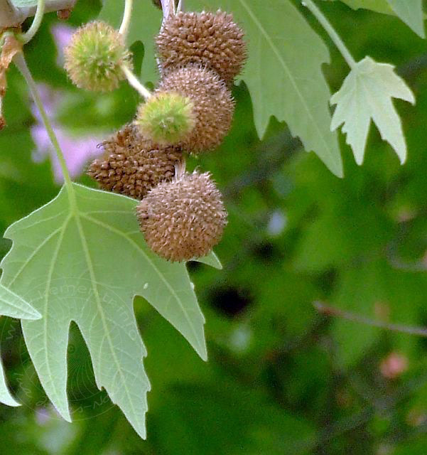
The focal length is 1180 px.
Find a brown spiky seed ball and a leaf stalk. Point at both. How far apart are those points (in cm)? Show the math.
Brown spiky seed ball: at (133, 163), depth ≈ 31.8 cm
Leaf stalk: at (43, 114), depth ≈ 34.5 cm
Gap in the image plane ≈ 3.2 cm
Depth gap = 34.5 − 31.8 = 2.7 cm
Distance = √(gap in the image plane² + depth gap²) = √(3.2² + 2.7²) = 4.2 cm
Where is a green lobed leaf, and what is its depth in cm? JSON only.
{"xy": [371, 105], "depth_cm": 35.6}
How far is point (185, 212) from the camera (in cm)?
30.5
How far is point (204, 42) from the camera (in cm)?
32.5
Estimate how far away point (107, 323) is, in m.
0.346
